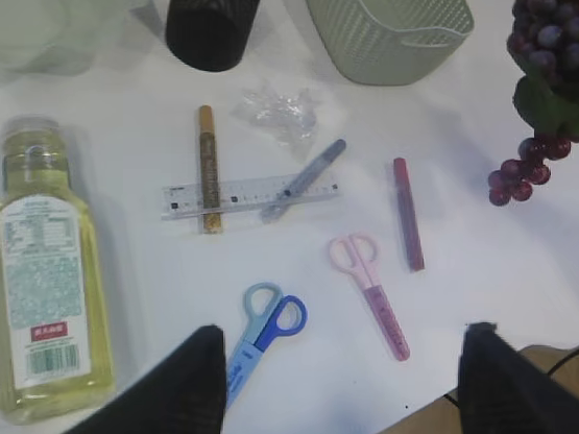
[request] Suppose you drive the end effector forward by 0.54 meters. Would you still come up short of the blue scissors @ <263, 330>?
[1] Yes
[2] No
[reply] [2]
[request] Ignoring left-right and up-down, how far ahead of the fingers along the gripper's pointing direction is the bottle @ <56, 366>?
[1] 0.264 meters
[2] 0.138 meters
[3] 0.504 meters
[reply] [2]
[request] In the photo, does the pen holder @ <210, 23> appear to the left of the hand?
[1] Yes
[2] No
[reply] [1]
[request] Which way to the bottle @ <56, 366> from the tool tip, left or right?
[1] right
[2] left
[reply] [2]
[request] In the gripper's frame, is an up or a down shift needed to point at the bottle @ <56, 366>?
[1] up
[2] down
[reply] [2]
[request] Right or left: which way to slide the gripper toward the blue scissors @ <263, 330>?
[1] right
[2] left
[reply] [2]
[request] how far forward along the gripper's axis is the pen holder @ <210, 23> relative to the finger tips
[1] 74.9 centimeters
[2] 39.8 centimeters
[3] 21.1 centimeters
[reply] [2]
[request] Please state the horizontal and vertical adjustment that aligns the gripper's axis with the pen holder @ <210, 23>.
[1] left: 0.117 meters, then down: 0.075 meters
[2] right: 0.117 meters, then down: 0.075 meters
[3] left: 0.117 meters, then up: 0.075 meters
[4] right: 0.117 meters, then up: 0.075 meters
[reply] [3]
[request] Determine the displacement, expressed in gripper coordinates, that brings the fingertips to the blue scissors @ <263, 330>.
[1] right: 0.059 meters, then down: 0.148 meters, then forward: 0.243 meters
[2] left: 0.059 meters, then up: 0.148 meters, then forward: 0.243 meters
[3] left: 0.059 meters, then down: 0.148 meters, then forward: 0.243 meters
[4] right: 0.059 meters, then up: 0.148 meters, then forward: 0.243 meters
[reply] [3]
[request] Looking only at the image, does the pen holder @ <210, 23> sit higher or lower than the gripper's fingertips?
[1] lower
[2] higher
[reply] [2]
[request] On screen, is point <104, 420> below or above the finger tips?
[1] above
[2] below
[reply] [2]
